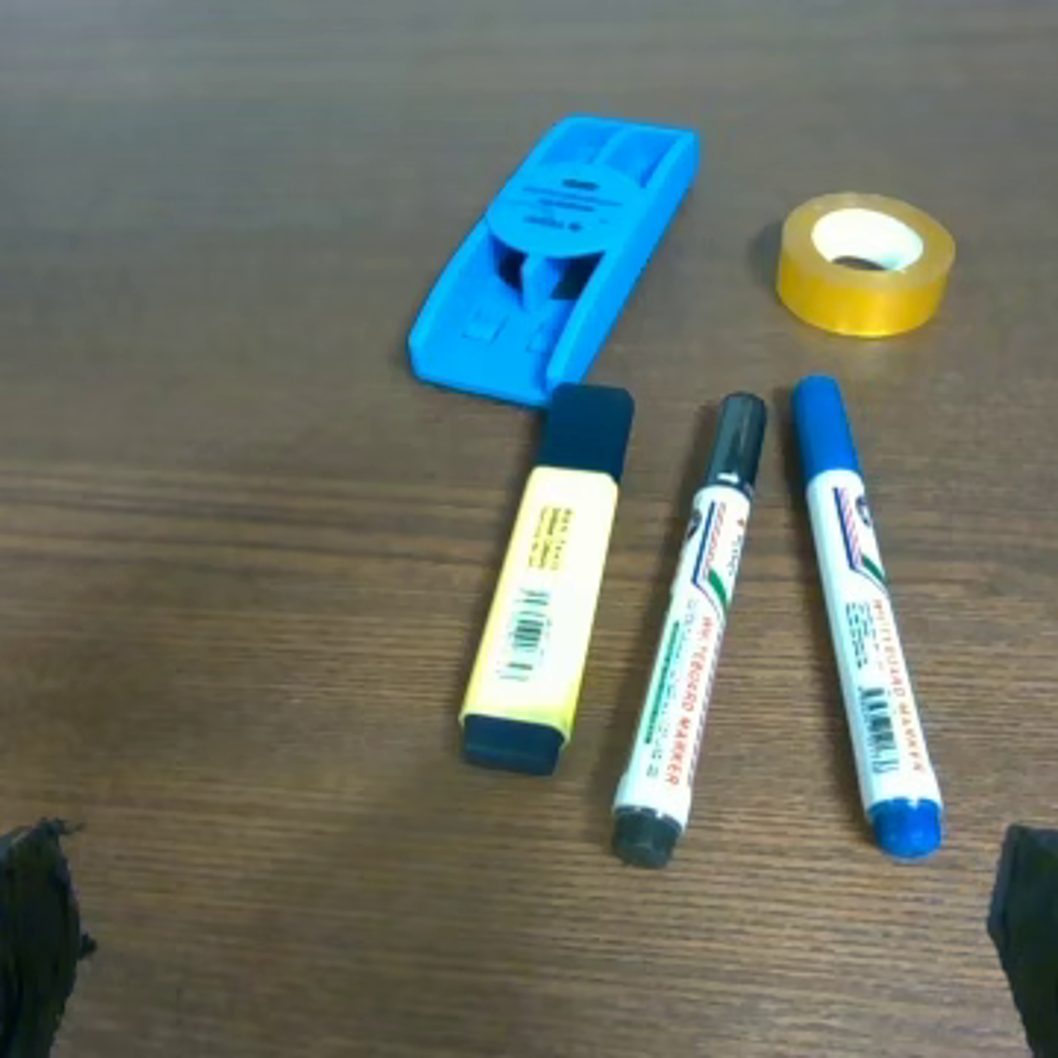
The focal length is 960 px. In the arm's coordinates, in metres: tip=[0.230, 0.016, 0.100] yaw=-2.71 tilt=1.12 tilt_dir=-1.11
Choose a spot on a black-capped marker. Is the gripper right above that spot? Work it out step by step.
Black-capped marker: at (683, 636)
Where the gripper would land: below the picture
Gap right in the picture ≈ 0.027 m
Gap up in the picture ≈ 0.092 m
Picture right, in the arm's axes = (cos(yaw), sin(yaw)) = (cos(-2.71), sin(-2.71)) = (-0.908, -0.418)
Picture up, in the arm's axes = (-sin(yaw), cos(yaw)) = (0.418, -0.908)
Move = gap right * picture right + gap up * picture up = 0.027 * (-0.908, -0.418) + 0.092 * (0.418, -0.908) = (0.014, -0.095) m
Target = tip + move = (0.230, 0.016) + (0.014, -0.095) = (0.244, -0.079) m
Length of the move = sqrt(0.014^2 + (-0.095)^2) = 0.096 m
Lined up (within 0.02 m)? 0.096 >= 0.02, so no
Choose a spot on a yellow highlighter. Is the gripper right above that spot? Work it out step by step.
Yellow highlighter: at (551, 577)
Where the gripper would land: below the picture
Gap right in the picture ≈ -0.005 m
Gap up in the picture ≈ 0.107 m
Picture right, in the arm's axes = (cos(yaw), sin(yaw)) = (cos(-2.71), sin(-2.71)) = (-0.908, -0.418)
Picture up, in the arm's axes = (-sin(yaw), cos(yaw)) = (0.418, -0.908)
Move = gap right * picture right + gap up * picture up = -0.005 * (-0.908, -0.418) + 0.107 * (0.418, -0.908) = (0.049, -0.095) m
Target = tip + move = (0.230, 0.016) + (0.049, -0.095) = (0.279, -0.079) m
Length of the move = sqrt(0.049^2 + (-0.095)^2) = 0.107 m
Lined up (within 0.02 m)? 0.107 >= 0.02, so no
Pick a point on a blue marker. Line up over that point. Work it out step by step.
Blue marker: at (856, 615)
Where the gripper would land: below the picture
Gap right in the picture ≈ 0.069 m
Gap up in the picture ≈ 0.097 m
Picture right, in the arm's axes = (cos(yaw), sin(yaw)) = (cos(-2.71), sin(-2.71)) = (-0.908, -0.418)
Picture up, in the arm's axes = (-sin(yaw), cos(yaw)) = (0.418, -0.908)
Move = gap right * picture right + gap up * picture up = 0.069 * (-0.908, -0.418) + 0.097 * (0.418, -0.908) = (-0.022, -0.117) m
Target = tip + move = (0.230, 0.016) + (-0.022, -0.117) = (0.208, -0.101) m
Length of the move = sqrt((-0.022)^2 + (-0.117)^2) = 0.119 m
Lined up before the move (within 0.02 m)? 0.119 >= 0.02, so no
